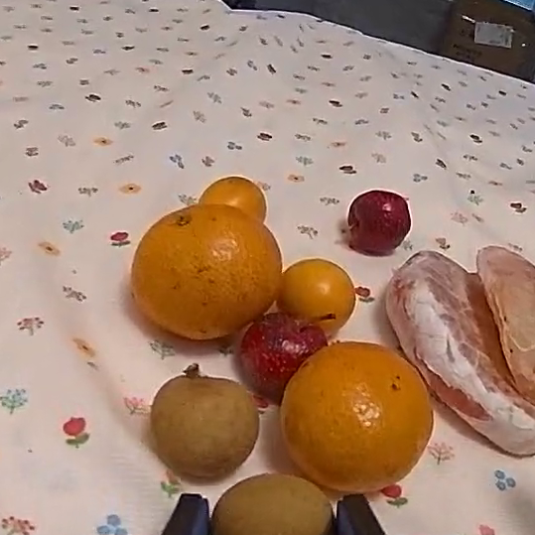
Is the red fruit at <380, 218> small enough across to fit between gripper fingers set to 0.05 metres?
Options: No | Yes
Yes
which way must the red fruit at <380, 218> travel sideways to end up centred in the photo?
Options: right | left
left
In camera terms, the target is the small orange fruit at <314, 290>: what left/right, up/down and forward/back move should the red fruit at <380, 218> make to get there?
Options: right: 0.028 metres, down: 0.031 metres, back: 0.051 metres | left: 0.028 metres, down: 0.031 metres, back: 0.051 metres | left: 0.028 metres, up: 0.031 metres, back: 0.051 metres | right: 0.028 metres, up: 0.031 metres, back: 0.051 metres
left: 0.028 metres, down: 0.031 metres, back: 0.051 metres
